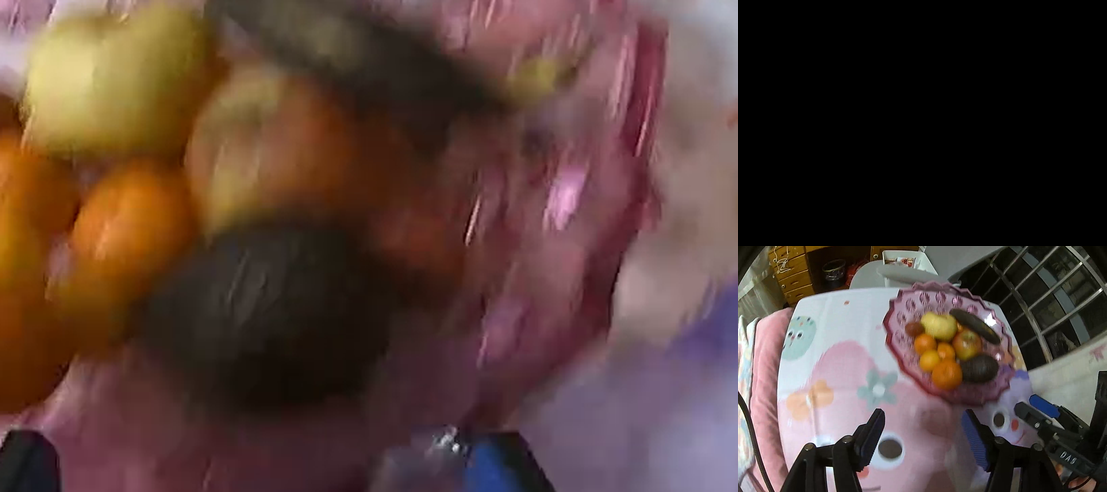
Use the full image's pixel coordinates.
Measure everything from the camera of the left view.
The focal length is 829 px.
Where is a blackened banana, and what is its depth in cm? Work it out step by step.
Location: (346, 45)
Edge pixels: (330, 87), (372, 10)
Size in pixels = √((372 - 330)² + (87 - 10)²) = 88 px
Physical size ≈ 2.3 cm
Distance = focal length · physical size / size in pixels = 829 · 2.3 / 88 = 21.7 cm
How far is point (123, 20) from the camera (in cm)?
26.3
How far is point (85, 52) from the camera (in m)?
0.26
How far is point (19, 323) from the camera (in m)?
0.21
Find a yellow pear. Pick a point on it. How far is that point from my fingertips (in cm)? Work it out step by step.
Where the fingertips would meet: at (270, 457), depth ≈ 12.9 cm
Yellow pear: at (117, 77), depth ≈ 25.5 cm
Forward = object depth - fingertip depth = 25.5 - 12.9 = 12.6 cm
Right of the fingertips ≈ -4.7 cm
Down from the fingertips ≈ -8.4 cm
Straight-line distance = √(forward² + right² + down²) = √(12.6² + (-4.7)² + (-8.4)²) = 15.9 cm
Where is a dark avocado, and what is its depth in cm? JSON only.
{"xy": [267, 309], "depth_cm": 19.2}
